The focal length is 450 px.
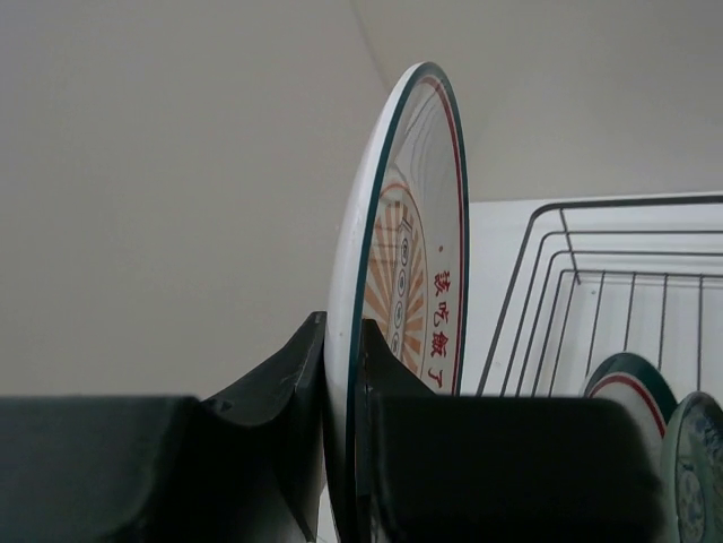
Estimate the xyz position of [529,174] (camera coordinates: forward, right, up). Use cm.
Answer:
(63.3, 24.0, 14.4)

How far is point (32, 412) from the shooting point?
0.034m

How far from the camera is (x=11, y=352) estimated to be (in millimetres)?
289

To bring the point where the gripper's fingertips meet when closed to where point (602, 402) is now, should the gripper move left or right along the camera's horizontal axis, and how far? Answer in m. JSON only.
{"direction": "right", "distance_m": 0.025}

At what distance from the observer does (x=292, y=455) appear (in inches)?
2.88

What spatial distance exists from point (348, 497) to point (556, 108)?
22.22 inches

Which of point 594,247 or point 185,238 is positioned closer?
point 185,238

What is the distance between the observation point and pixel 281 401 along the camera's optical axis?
3.05 inches

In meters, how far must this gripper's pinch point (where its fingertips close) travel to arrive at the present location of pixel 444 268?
0.111

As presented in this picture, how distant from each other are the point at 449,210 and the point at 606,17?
364mm

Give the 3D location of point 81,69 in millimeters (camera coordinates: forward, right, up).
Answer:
(313, -199, 147)

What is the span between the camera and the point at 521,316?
0.539 meters

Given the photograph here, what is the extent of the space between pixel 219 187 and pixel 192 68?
103mm

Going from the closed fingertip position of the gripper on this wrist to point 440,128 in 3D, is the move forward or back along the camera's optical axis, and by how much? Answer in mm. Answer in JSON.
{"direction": "forward", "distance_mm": 48}

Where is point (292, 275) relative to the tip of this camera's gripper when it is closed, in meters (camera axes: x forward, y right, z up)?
(0.341, -0.070, 0.017)

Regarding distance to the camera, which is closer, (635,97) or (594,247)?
(635,97)

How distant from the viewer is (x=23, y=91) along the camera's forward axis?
0.937ft

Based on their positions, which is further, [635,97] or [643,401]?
[635,97]

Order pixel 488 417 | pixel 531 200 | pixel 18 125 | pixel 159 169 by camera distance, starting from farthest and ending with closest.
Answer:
pixel 531 200 → pixel 159 169 → pixel 18 125 → pixel 488 417

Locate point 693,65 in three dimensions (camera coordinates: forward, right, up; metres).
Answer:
(0.444, 0.335, 0.212)

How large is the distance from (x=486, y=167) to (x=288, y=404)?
2.100ft

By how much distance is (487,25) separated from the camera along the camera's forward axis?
492 millimetres

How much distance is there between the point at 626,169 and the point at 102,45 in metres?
0.583

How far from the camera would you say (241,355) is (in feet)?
1.444

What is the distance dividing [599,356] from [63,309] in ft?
1.616

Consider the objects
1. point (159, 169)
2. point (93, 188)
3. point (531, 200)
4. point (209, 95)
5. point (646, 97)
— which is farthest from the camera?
point (531, 200)

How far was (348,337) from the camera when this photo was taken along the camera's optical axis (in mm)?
102
